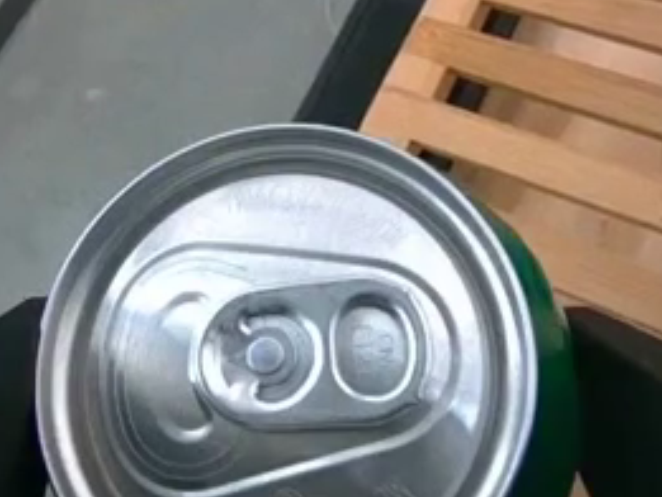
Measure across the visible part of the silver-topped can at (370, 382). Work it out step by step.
Real span ~ 5.8 cm
Edges: (39, 382), (571, 382)
Apparent span = 571 - 39 = 532 px
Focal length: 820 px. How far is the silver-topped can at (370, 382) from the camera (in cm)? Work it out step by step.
Distance = focal length * real span / apparent span = 820 * 5.8 / 532 = 8.9 cm
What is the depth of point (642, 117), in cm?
23.1
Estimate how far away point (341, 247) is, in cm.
9.1
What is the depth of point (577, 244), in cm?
22.2
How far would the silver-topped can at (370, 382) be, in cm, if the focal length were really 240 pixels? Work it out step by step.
Distance = focal length * real span / apparent span = 240 * 5.8 / 532 = 2.6 cm
